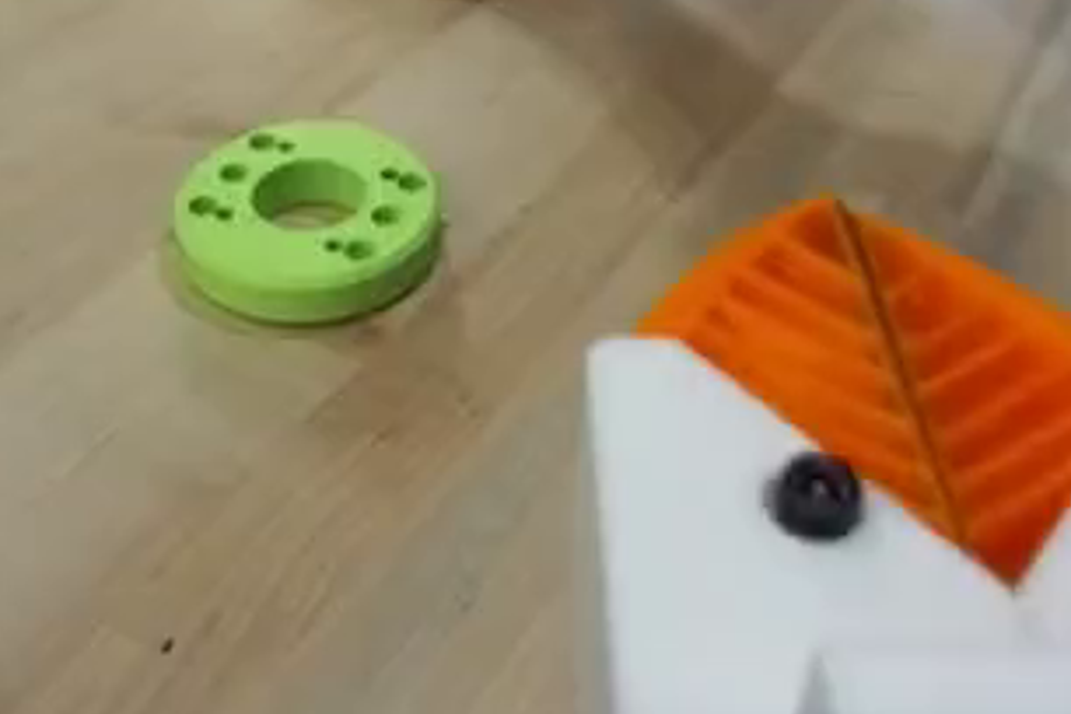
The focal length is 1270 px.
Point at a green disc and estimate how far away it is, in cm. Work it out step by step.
Position in the image: (309, 208)
Opposite edges: (173, 224), (439, 224)
Span in pixels = 439 − 173 = 266 px
True span ≈ 8.7 cm
Distance from the camera = focal length × true span / span in pixels = 1270 × 8.7 / 266 = 41.5 cm
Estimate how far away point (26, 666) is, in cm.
31.2
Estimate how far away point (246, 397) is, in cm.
38.4
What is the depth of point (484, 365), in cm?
40.0
